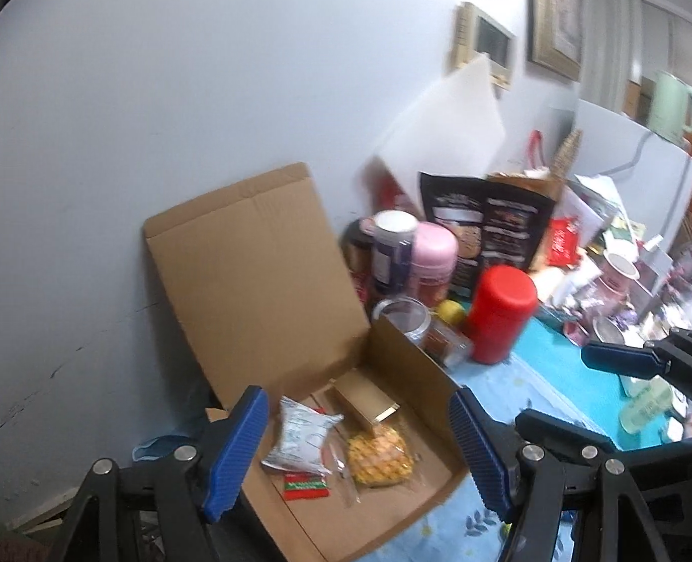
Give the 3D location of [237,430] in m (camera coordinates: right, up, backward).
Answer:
(-0.034, -0.045, -0.083)

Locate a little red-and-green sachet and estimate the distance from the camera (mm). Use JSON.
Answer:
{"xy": [307, 486], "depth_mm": 325}

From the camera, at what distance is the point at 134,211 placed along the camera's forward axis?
0.948 ft

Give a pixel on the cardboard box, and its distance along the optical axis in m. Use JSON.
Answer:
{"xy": [410, 366], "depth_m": 0.385}

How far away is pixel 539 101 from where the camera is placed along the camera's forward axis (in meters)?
0.703

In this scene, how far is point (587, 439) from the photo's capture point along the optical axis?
0.081 metres

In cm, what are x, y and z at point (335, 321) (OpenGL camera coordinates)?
(-1.4, -5.4, -40.4)

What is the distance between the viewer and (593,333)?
1.489 feet

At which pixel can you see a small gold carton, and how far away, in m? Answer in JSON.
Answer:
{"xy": [365, 406], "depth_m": 0.368}

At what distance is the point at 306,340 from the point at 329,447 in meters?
0.148

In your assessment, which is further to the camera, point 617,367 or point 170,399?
point 170,399

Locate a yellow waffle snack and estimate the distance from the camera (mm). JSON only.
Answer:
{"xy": [380, 454], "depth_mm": 341}

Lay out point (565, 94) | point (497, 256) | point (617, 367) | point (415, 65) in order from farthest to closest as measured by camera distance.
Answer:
1. point (565, 94)
2. point (497, 256)
3. point (415, 65)
4. point (617, 367)

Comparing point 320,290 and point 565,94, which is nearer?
point 320,290

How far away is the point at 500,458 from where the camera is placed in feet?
0.216

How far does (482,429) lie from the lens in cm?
8.1

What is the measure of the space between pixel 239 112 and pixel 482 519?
0.588 meters

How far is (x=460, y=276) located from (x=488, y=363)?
17.1cm

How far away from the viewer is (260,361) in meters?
0.357

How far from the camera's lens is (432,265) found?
481 mm

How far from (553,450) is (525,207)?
44.4 centimetres

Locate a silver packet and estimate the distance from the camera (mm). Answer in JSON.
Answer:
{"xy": [302, 434], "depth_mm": 338}
